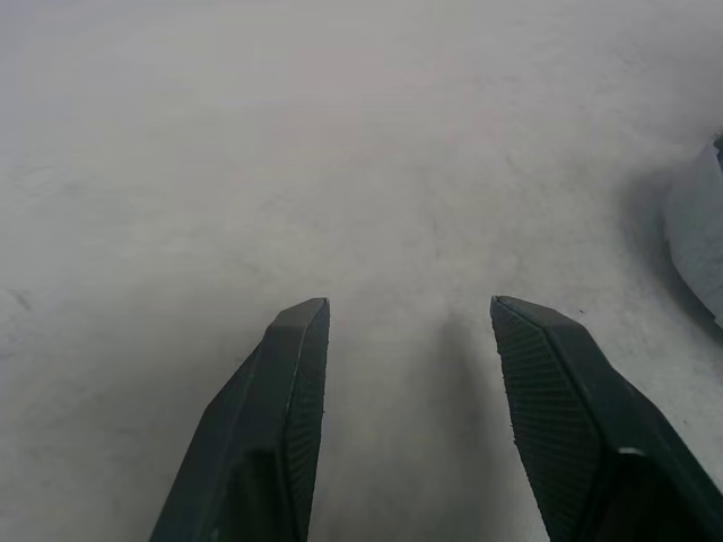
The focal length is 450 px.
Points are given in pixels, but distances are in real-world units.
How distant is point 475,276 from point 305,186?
65mm

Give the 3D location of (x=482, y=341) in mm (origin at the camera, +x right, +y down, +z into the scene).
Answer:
(33, 19, 121)

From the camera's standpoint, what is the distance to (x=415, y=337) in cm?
12.1

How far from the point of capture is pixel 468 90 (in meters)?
0.199

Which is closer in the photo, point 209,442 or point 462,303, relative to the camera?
point 209,442

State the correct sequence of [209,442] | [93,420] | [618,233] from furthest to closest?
[618,233], [93,420], [209,442]

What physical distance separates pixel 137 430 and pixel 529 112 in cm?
18.4

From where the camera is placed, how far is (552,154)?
17.2cm

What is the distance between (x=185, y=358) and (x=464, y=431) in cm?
7.0

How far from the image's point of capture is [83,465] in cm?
9.3

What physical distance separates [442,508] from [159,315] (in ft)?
0.279

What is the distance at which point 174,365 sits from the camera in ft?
0.363

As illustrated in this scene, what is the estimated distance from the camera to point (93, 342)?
0.114 metres

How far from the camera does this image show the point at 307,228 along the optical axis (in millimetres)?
143

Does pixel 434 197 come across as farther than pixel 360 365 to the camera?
Yes

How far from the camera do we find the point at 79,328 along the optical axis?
11.6cm

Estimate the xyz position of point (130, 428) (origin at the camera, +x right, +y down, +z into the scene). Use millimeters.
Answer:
(-52, 35, 99)

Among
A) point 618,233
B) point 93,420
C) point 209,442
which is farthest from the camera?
point 618,233

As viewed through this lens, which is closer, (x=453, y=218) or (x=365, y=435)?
(x=365, y=435)

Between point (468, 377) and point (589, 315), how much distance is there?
0.043 meters

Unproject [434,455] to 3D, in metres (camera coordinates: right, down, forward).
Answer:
(0.016, 0.041, 0.099)

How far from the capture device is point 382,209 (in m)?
0.151

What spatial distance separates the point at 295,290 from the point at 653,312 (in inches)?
4.07
